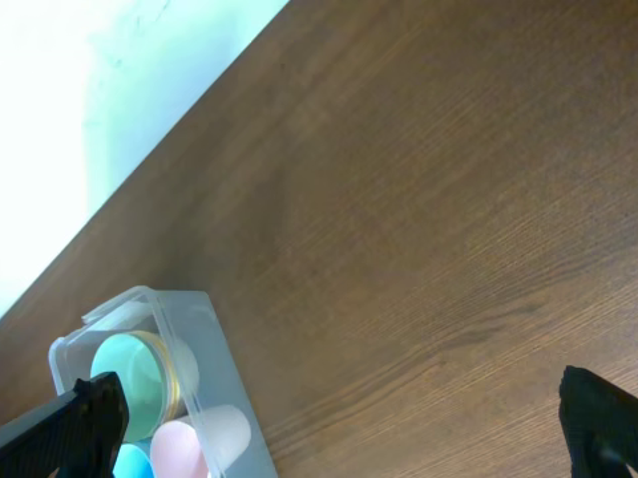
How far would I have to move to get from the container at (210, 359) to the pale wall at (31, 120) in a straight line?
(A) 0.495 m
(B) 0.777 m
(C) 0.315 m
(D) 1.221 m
C
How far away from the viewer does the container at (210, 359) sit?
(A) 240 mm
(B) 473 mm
B
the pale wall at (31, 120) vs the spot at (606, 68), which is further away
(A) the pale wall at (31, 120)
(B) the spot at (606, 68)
A
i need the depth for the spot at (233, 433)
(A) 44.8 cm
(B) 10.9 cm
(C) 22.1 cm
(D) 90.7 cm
A
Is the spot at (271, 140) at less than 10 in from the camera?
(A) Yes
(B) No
B
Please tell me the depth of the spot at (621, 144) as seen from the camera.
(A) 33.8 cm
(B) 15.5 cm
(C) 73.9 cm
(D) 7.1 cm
A
